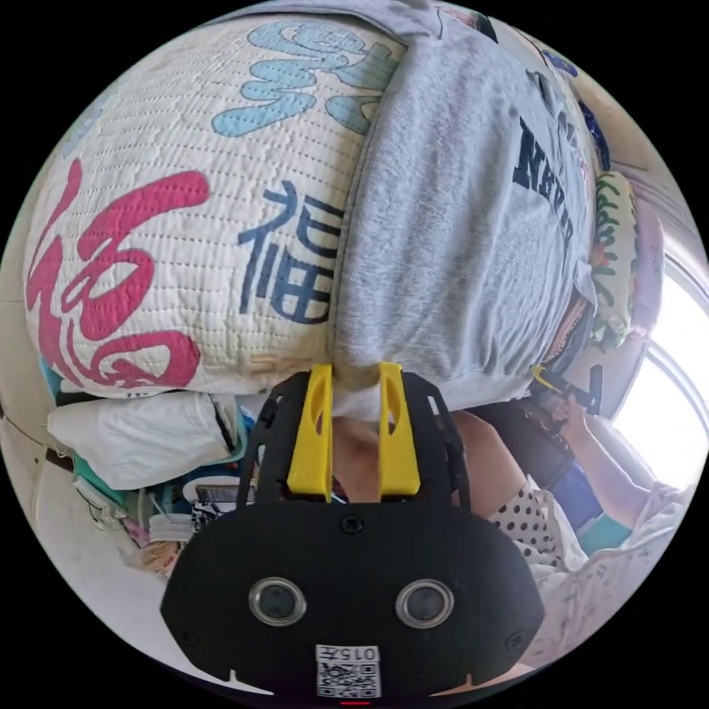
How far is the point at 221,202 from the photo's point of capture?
93mm

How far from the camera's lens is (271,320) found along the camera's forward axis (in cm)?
16.2

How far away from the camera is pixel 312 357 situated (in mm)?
206

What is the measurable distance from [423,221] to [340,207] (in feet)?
0.239

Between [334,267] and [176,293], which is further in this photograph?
[334,267]

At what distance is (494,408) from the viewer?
3.506 feet

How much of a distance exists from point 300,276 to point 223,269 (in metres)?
0.059

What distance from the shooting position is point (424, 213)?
0.490 feet

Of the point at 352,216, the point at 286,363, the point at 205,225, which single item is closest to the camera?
the point at 205,225

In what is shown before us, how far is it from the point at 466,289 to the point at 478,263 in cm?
3.4

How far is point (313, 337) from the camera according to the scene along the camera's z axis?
189 mm

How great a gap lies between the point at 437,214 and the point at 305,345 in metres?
0.175

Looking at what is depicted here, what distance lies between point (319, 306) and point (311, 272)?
0.031 metres

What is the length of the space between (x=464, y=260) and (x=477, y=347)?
0.137 meters

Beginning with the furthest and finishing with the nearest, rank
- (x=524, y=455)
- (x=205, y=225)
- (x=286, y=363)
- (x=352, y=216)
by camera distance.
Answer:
1. (x=524, y=455)
2. (x=286, y=363)
3. (x=352, y=216)
4. (x=205, y=225)

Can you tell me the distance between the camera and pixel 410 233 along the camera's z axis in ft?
0.507

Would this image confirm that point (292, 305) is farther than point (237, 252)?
Yes

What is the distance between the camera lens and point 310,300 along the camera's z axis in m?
0.165

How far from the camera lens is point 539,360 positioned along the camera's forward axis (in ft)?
1.571

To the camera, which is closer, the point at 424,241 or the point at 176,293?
the point at 176,293

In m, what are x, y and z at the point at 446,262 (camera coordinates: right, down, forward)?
(0.089, -0.100, 0.183)

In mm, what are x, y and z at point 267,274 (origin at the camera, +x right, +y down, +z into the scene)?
(-67, -65, 138)

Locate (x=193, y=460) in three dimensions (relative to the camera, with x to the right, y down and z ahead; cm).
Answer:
(-41.5, 24.7, 39.0)
